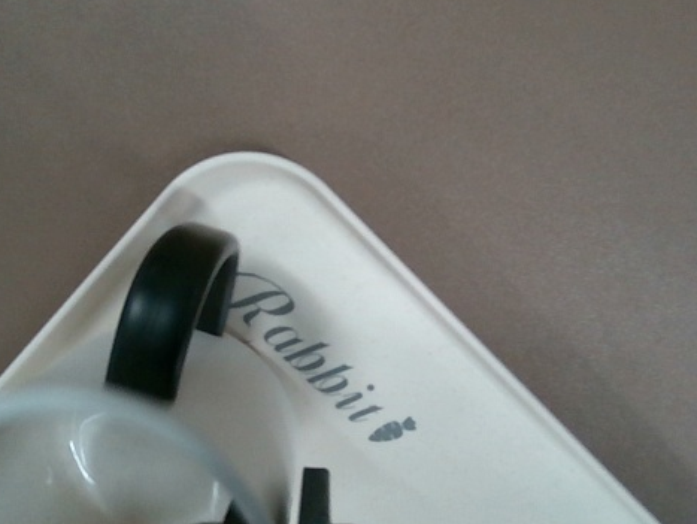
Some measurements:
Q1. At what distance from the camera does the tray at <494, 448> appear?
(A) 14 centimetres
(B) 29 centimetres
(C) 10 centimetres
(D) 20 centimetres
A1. (D) 20 centimetres

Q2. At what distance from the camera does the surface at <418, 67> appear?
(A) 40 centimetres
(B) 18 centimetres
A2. (B) 18 centimetres

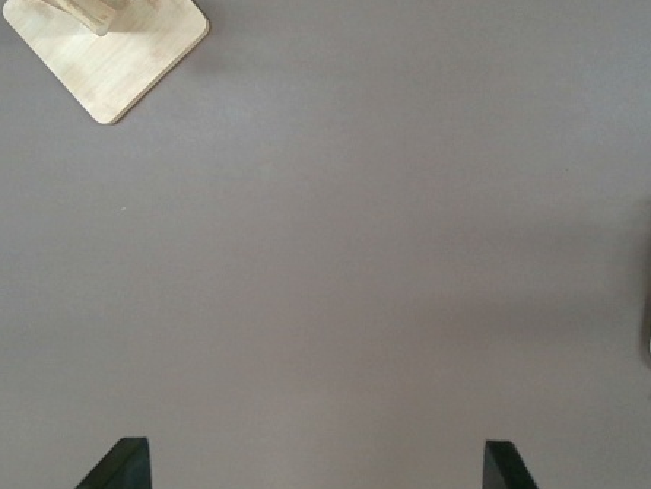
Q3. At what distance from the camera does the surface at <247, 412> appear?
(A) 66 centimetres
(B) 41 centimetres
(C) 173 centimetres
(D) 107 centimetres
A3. (A) 66 centimetres

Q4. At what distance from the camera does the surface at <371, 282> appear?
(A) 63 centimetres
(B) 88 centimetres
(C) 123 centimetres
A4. (A) 63 centimetres

